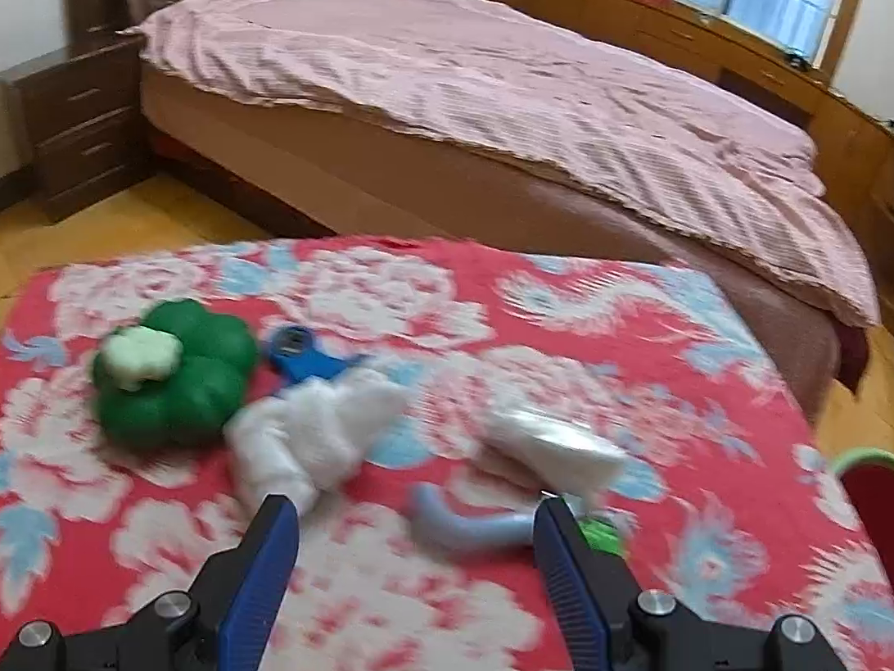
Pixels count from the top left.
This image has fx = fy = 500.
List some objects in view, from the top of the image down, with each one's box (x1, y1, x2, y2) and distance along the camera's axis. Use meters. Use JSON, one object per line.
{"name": "bright green object", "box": [92, 300, 258, 451], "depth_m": 0.219}
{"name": "blue plastic toy", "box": [265, 326, 365, 388], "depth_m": 0.265}
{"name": "white plush toy", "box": [224, 365, 409, 515], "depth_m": 0.195}
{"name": "light blue curved handle", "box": [408, 483, 535, 552], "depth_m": 0.203}
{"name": "bright green object", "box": [579, 518, 625, 558], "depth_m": 0.196}

